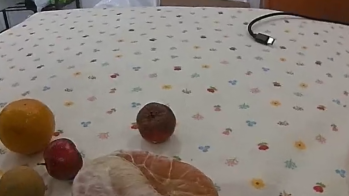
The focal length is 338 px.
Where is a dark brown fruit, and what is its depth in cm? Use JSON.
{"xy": [156, 121], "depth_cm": 21.1}
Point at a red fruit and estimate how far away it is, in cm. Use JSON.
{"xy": [62, 158], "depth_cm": 18.6}
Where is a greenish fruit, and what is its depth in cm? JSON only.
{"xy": [21, 188], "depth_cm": 16.8}
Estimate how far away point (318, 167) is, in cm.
18.8
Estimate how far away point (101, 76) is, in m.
0.30
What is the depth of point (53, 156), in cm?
18.6
